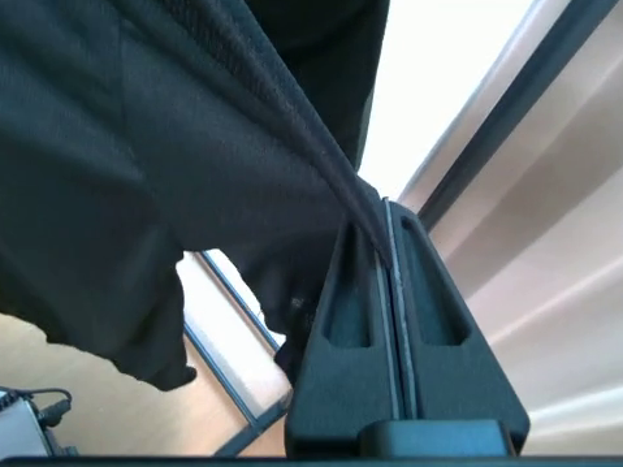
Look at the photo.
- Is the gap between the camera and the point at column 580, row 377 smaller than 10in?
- no
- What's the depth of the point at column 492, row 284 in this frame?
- approx. 616mm
